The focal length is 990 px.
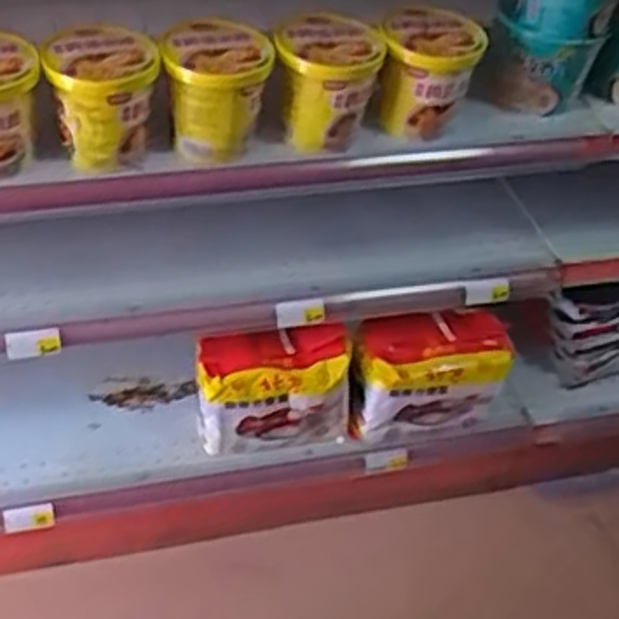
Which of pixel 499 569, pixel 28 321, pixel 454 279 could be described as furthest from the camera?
pixel 499 569

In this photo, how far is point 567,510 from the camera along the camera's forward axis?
1.445m

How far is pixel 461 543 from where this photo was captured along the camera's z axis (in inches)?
58.56

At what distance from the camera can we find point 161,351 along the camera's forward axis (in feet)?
4.449

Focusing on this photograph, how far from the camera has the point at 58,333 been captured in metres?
1.098

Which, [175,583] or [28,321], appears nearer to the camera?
[28,321]

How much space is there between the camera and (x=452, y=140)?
1.132m

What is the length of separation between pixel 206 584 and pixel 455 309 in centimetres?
58.8

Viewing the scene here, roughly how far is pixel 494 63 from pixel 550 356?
0.479m

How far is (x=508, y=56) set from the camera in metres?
1.131

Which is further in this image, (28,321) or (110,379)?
(110,379)

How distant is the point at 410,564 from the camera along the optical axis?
1.510m

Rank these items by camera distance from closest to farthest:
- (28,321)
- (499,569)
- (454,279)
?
1. (28,321)
2. (454,279)
3. (499,569)

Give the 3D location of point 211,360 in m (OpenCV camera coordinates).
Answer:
(-0.123, 0.064, 1.235)

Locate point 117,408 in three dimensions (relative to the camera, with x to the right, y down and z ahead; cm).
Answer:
(-26.2, 13.6, 133.7)

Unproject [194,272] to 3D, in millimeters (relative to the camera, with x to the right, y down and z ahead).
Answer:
(-146, -46, 1248)

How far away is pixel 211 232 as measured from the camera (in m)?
1.294

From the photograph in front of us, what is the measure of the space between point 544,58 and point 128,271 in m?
0.537

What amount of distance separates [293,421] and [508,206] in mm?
403

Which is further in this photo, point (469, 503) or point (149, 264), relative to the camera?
point (469, 503)

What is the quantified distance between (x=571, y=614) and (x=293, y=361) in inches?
22.24

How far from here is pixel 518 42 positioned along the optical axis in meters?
1.118

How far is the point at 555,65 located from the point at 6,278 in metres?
0.672
